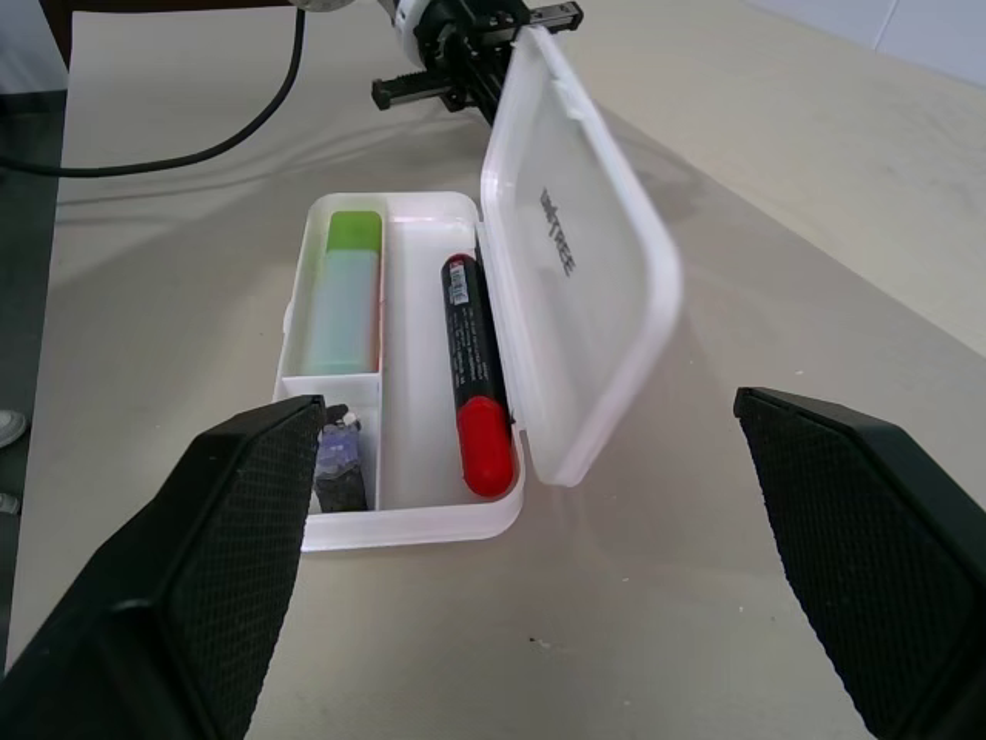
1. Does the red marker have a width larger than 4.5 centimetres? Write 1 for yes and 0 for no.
0
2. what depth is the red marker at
24.5 centimetres
